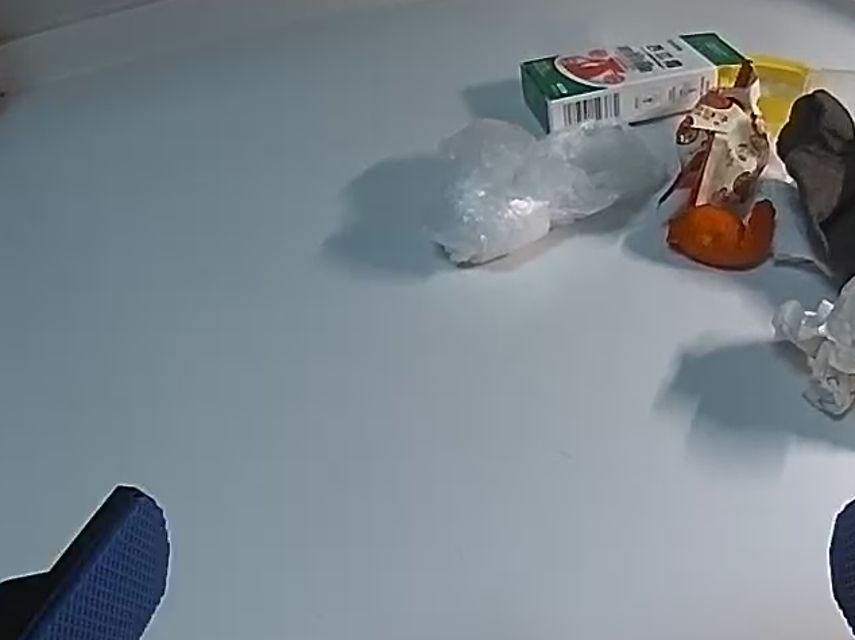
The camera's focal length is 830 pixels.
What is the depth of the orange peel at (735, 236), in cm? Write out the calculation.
True span ≈ 4.7 cm
Endpoints: (666, 236), (774, 236)
Span in the image = 774 - 666 = 108 px
Distance from the camera = focal length × true span / span in the image = 830 × 4.7 / 108 = 36.1 cm
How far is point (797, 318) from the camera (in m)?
0.314
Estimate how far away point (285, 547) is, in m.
0.250
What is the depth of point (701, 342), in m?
0.318
